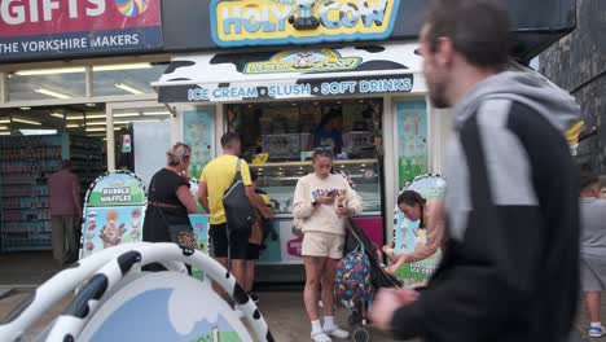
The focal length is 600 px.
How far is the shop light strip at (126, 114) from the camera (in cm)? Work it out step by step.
Edge pixels: (113, 115), (139, 113)
True span ~ 35.3 cm
Apparent span = sqrt((139 - 113)**2 + (115 - 113)**2) = 26 px
Depth = focal length * true span / apparent span = 600 * 35.3 / 26 = 814.6 cm
